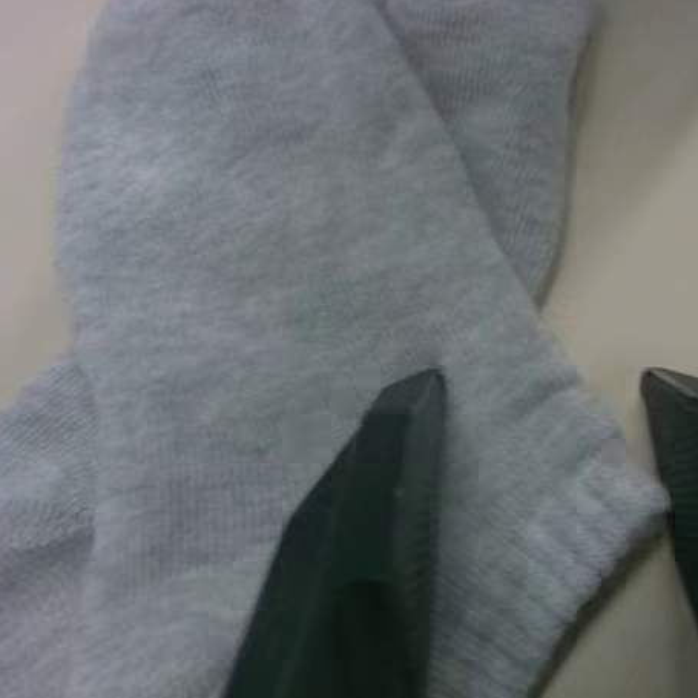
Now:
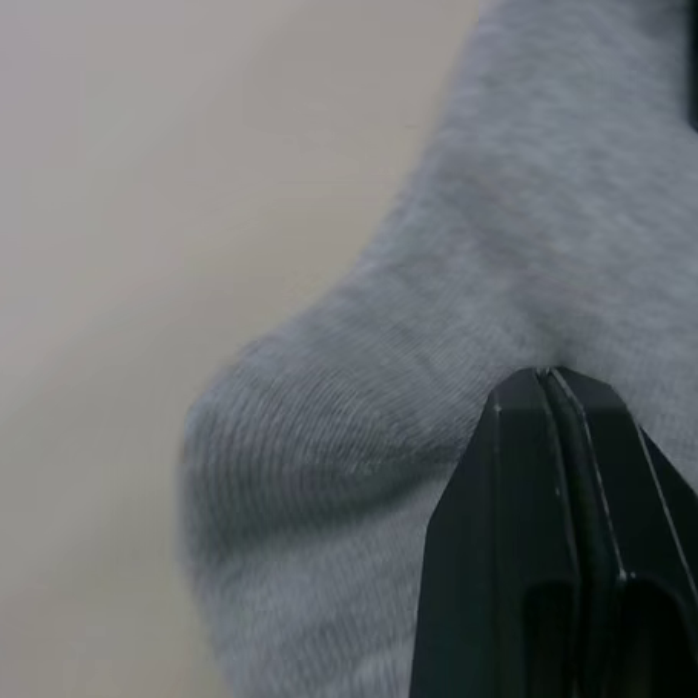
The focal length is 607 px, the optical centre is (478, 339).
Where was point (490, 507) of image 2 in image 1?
on the gripper
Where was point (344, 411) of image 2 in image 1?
out of view
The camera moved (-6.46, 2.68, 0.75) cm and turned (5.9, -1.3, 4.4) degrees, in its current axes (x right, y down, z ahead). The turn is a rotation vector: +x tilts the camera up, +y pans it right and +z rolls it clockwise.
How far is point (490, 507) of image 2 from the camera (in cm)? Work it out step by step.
In image 1: it moves with the camera, so can't triangulate
Depth ≈ 6.4 cm
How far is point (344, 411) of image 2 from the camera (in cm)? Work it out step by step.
In image 1: out of view, so can't triangulate
Depth ≈ 8.2 cm
